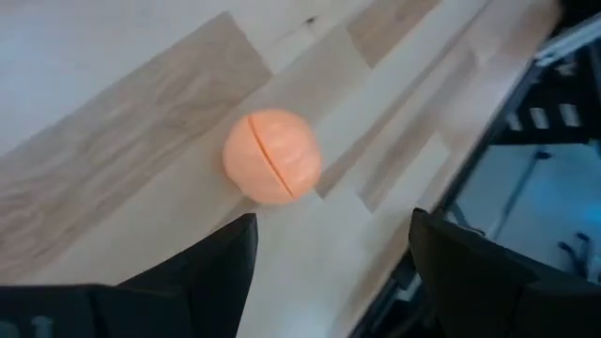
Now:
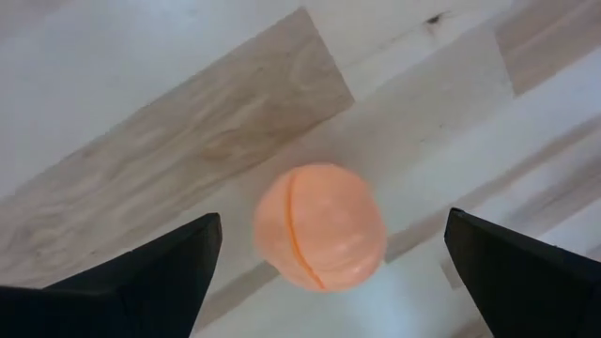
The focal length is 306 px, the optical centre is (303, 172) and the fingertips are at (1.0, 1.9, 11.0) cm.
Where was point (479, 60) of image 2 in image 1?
[343, 45]
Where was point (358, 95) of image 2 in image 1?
[274, 71]
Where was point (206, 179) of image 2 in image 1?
[172, 144]
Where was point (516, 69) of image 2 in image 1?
[365, 51]
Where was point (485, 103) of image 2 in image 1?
[353, 73]
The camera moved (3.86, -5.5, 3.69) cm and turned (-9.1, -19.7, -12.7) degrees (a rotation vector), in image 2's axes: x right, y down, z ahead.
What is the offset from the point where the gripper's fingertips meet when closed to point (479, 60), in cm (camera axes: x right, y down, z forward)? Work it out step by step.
In image 1: (343, 45)
Lens distortion: small
Corrected for the turn = (343, 45) rotated by (9.1, 19.7, 12.7) degrees = (510, -11)
Parallax in y = -11 − 60 = -71 px
Pixels from centre = -11 − 172 = -183 px
Depth = (focal length × move down − pixels from centre × move ahead) ÷ parallax = (306 × (-5.5) − (-183) × 3.69) ÷ (-71) = (-1683 − (-675.27)) ÷ (-71) = -1007.73 ÷ (-71) = 14.2 cm
Right of the camera = (x − centre x) × depth ÷ focal length = (479 − 303) × 14.2 ÷ 306 = 8.2 cm
Down from the camera = (y − centre y) × depth ÷ focal length = (60 − 172) × 14.2 ÷ 306 = -5.2 cm
From the fingertips = (right, down, depth) − fingertips = (8.2, -5.2, 14.2) − (1.0, 1.9, 11.0) = (7.2, -7.1, 3.2) cm
Between the fingers? no
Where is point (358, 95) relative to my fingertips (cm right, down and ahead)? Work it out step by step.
In image 1: (274, 71)
Lens distortion: small
Corrected for the turn = (274, 71) rotated by (9.1, 19.7, 12.7) degrees = (414, 16)
Parallax in y = 16 − 95 = -79 px
Pixels from centre = 16 − 172 = -156 px
Depth = (focal length × move down − pixels from centre × move ahead) ÷ parallax = (306 × (-5.5) − (-156) × 3.69) ÷ (-79) = (-1683 − (-575.64)) ÷ (-79) = -1107.36 ÷ (-79) = 14.0 cm
Right of the camera = (x − centre x) × depth ÷ focal length = (358 − 303) × 14.0 ÷ 306 = 2.5 cm
Down from the camera = (y − centre y) × depth ÷ focal length = (95 − 172) × 14.0 ÷ 306 = -3.5 cm
From the fingertips = (right, down, depth) − fingertips = (2.5, -3.5, 14.0) − (1.0, 1.9, 11.0) = (1.5, -5.4, 3.0) cm
Between the fingers? no
